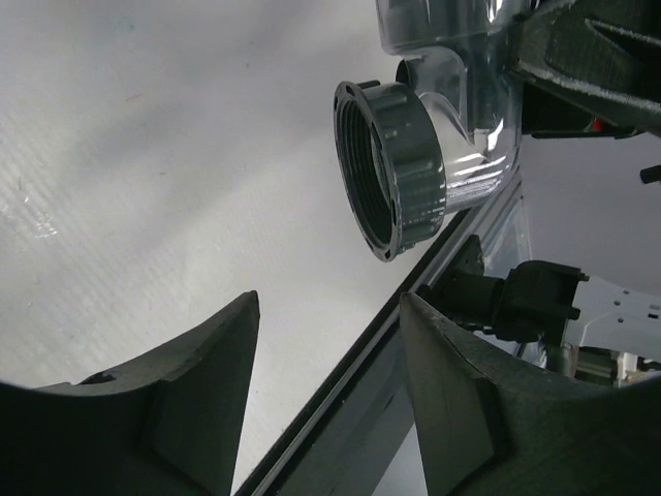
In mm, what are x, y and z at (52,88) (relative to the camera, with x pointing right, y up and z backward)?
(-134, 81, -197)

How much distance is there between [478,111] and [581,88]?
0.033 metres

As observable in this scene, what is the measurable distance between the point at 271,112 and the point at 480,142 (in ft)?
0.619

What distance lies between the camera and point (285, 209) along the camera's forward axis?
31.5 centimetres

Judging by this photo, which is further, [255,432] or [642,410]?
[255,432]

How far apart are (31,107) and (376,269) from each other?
0.302 meters

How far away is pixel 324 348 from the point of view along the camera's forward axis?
365 millimetres

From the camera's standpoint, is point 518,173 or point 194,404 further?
point 518,173

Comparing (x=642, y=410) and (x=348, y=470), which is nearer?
(x=642, y=410)

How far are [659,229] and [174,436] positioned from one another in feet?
2.546

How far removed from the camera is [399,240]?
0.496 ft

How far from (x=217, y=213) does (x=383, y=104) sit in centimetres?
16.3

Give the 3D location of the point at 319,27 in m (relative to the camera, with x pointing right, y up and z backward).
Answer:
(-0.007, 0.182, -0.322)

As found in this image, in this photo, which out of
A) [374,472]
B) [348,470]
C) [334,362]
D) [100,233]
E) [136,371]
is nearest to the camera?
[136,371]

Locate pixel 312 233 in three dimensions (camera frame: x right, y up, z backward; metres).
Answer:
(-0.013, 0.019, -0.339)

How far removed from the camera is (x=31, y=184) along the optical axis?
7.66 inches

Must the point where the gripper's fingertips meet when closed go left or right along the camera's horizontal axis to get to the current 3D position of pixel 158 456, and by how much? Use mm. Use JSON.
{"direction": "left", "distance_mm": 27}

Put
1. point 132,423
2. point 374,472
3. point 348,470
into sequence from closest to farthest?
1. point 132,423
2. point 348,470
3. point 374,472

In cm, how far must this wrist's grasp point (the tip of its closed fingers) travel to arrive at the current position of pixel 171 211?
14.3

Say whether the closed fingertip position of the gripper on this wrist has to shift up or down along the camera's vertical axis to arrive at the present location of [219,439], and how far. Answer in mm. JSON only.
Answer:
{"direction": "down", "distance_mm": 29}

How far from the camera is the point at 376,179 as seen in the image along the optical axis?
0.173m

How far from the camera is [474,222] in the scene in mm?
579

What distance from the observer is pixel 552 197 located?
0.696m

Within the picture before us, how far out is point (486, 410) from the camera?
0.066 meters

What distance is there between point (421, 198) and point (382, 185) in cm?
2.8

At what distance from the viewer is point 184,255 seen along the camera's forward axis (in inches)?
10.09

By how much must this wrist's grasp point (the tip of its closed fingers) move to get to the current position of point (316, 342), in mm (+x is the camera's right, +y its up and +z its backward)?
(-9, -59, -207)
